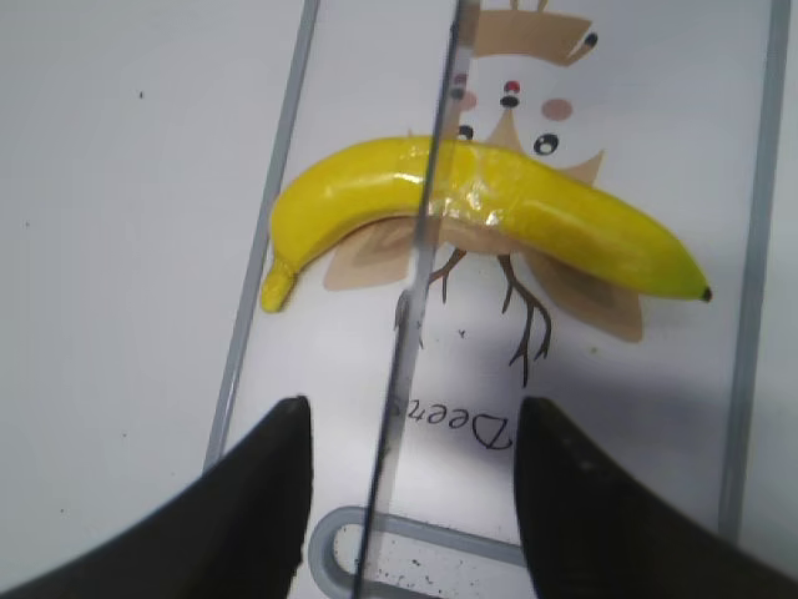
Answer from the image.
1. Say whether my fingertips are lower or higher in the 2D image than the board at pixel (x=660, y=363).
lower
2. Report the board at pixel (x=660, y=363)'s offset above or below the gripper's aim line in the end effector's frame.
down by 41 mm
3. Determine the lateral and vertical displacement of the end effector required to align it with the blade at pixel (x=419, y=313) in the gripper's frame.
right by 4 mm, down by 30 mm
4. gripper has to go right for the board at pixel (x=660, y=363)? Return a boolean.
true
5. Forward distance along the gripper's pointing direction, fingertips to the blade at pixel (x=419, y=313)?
133 mm
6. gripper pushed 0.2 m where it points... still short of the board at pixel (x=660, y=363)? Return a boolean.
false
